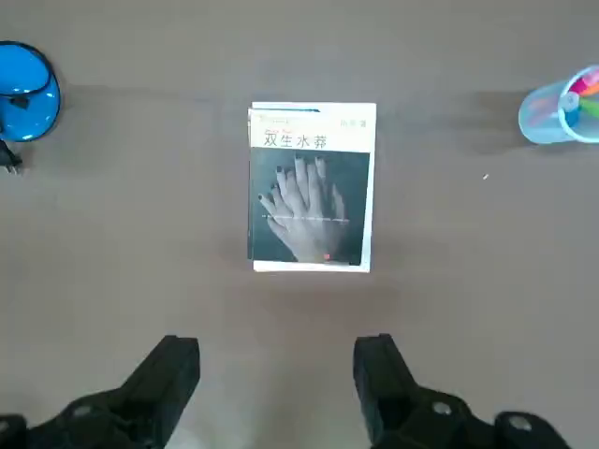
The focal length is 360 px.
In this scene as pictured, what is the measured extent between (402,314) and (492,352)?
165mm

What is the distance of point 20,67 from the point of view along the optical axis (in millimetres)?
520

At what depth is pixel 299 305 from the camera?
0.589 meters

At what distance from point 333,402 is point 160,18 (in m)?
0.665

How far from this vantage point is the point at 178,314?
0.596m

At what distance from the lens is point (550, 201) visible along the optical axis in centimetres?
55.2

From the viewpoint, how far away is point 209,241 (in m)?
0.575

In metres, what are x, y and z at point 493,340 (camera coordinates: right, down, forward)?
(0.315, 0.186, 0.592)

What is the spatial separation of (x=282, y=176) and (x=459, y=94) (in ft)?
0.949

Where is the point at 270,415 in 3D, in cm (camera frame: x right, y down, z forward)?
(-5.6, 32.5, 62.3)

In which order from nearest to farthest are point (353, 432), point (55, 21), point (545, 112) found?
point (545, 112) → point (55, 21) → point (353, 432)

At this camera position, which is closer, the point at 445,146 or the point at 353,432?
the point at 445,146

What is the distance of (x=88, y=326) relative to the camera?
604 millimetres

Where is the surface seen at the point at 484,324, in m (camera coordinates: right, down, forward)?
(0.297, 0.157, 0.587)

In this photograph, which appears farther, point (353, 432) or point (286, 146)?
point (353, 432)

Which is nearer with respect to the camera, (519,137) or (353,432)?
(519,137)

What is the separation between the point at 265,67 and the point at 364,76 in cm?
14.6

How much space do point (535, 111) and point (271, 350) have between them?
0.533m

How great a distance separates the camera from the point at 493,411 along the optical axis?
24.12 inches

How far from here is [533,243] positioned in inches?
22.20

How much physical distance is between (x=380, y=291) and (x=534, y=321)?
258 millimetres

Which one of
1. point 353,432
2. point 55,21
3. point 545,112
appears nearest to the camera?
point 545,112

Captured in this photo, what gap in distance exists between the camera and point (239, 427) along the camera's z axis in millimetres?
629
